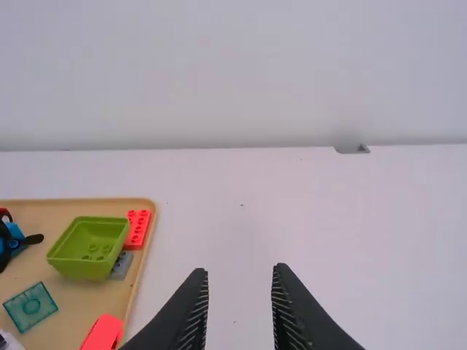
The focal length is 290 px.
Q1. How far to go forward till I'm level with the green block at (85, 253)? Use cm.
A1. ~15.8 cm

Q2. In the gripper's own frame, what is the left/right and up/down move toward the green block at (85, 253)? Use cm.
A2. Left: 16.0 cm, then down: 12.6 cm

